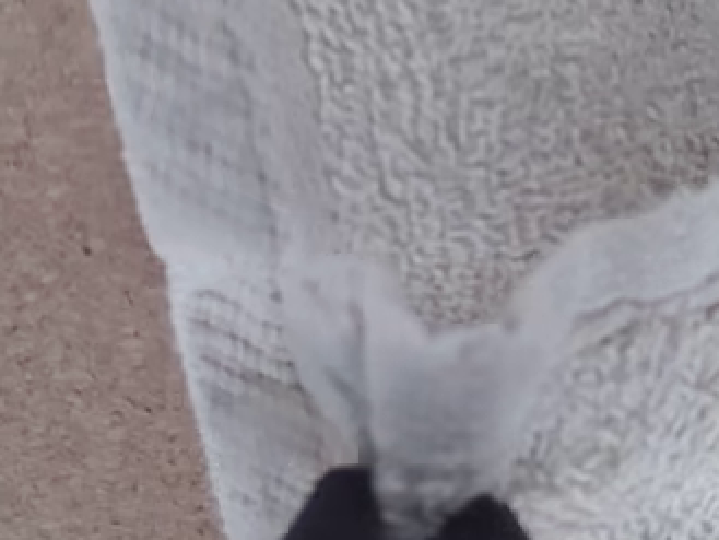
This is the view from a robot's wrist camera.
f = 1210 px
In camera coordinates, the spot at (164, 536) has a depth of 0.176 metres.
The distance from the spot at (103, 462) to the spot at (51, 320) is 0.023 metres.
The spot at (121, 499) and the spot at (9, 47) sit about 0.068 metres from each other.
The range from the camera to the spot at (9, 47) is 0.162 metres.
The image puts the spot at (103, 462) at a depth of 0.174 metres.
